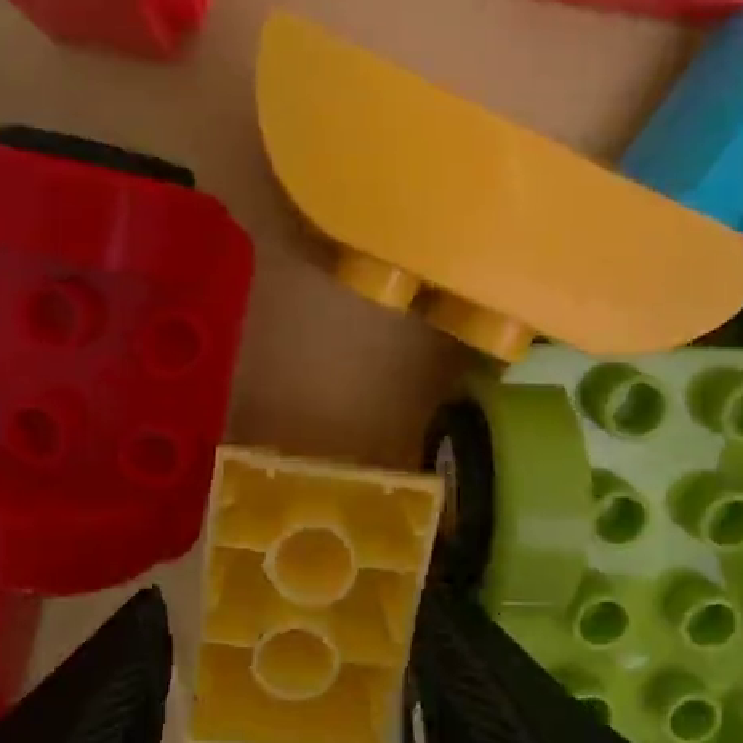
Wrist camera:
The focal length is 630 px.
<question>Could you tell me whether the yellow curved block seen at [489, 194] would fit into a gap 1 centimetre wide? Return a boolean.</question>
<answer>false</answer>
<question>What distance is the red wheeled block seen at [71, 255] from the camera at? No need to be exact. Spell it out.</question>
<answer>eight centimetres</answer>
<question>What is the depth value of the green wheeled block seen at [663, 530]? No need to be exact. Spell it out.</question>
<answer>nine centimetres</answer>
<question>Give an estimate of the overall length of the yellow curved block seen at [489, 194]. No need to be exact. Spell it out.</question>
<answer>six centimetres</answer>
